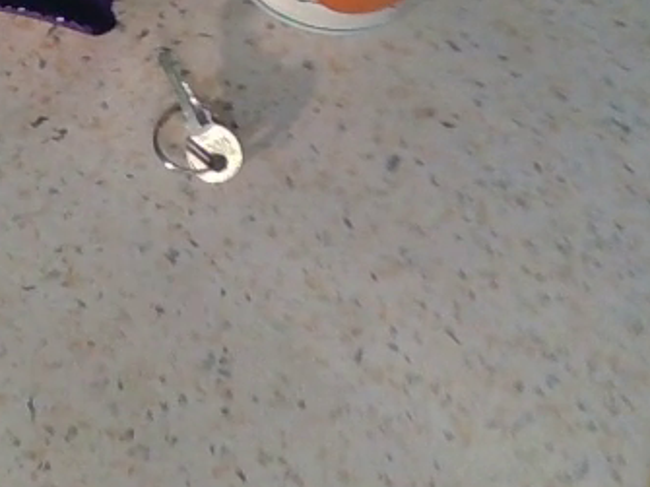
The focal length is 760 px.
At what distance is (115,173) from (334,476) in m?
0.105

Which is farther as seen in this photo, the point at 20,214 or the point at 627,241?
the point at 627,241

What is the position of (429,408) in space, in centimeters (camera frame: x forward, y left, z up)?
(22.3, -3.0, -4.7)

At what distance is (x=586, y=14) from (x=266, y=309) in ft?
0.454

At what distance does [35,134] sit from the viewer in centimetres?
20.3

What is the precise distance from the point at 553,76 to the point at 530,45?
0.040ft

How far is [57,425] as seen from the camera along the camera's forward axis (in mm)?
201

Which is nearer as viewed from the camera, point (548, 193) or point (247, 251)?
point (247, 251)

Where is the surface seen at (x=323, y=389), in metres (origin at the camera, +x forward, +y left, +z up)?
(0.217, 0.001, -0.041)

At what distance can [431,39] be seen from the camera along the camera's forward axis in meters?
0.228

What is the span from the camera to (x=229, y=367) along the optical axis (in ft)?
0.694

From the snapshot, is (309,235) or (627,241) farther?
(627,241)

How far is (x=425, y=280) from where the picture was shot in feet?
0.736

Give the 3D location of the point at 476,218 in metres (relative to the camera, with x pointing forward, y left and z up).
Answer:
(0.229, -0.045, 0.008)

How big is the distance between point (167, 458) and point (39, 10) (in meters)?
0.121

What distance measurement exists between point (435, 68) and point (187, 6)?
76 mm

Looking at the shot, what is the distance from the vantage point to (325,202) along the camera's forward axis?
21.9cm

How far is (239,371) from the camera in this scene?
21.2 centimetres

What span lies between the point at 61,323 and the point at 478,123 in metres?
0.134

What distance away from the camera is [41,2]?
179 mm

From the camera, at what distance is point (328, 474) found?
0.709ft
